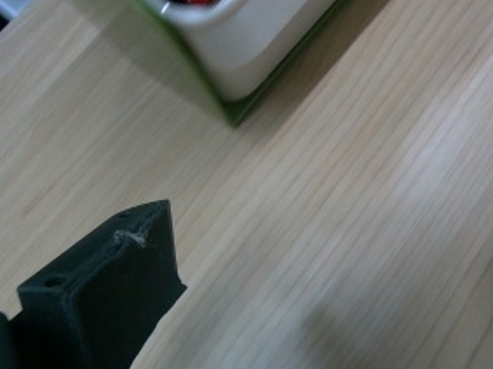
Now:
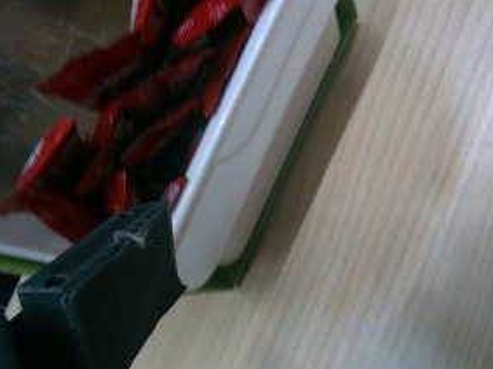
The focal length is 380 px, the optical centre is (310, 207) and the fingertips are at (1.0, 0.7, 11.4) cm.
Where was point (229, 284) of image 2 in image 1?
[231, 118]
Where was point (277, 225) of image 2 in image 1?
[293, 78]
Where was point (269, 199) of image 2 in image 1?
[292, 50]
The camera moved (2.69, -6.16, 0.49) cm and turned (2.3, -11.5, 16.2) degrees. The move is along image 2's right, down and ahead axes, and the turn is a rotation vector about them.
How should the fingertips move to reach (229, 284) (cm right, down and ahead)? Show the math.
Same point in image 1: (231, 118)
Lens distortion: small
Corrected for the turn = (231, 118) rotated by (-2.3, 11.5, -16.2) degrees = (289, 150)
Parallax in y = 150 - 284 = -134 px
Pixels from centre = 150 - 207 = -57 px
Depth = (focal length * move down - pixels from centre * move ahead) / parallax = (380 * (-6.16) - (-57) * 0.49) / (-134) = (-2340.8 - (-27.93)) / (-134) = -2312.87 / (-134) = 17.3 cm
Right of the camera = (x - centre x) * depth / focal length = (229 - 310) * 17.3 / 380 = -3.7 cm
Down from the camera = (y - centre y) * depth / focal length = (284 - 207) * 17.3 / 380 = 3.5 cm
From the fingertips = (right, down, depth) - fingertips = (-3.7, 3.5, 17.3) - (1.0, 0.7, 11.4) = (-4.7, 2.8, 5.9) cm
If I closed now, would that point be between the fingertips? no
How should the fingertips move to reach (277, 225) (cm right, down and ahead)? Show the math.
Same point in image 1: (293, 78)
Lens distortion: small
Corrected for the turn = (293, 78) rotated by (-2.3, 11.5, -16.2) degrees = (335, 93)
Parallax in y = 93 - 225 = -132 px
Pixels from centre = 93 - 207 = -114 px
Depth = (focal length * move down - pixels from centre * move ahead) / parallax = (380 * (-6.16) - (-114) * 0.49) / (-132) = (-2340.8 - (-55.86)) / (-132) = -2284.94 / (-132) = 17.3 cm
Right of the camera = (x - centre x) * depth / focal length = (277 - 310) * 17.3 / 380 = -1.5 cm
Down from the camera = (y - centre y) * depth / focal length = (225 - 207) * 17.3 / 380 = 0.8 cm
From the fingertips = (right, down, depth) - fingertips = (-1.5, 0.8, 17.3) - (1.0, 0.7, 11.4) = (-2.5, 0.1, 5.9) cm
If I closed now, would that point be between the fingertips? no
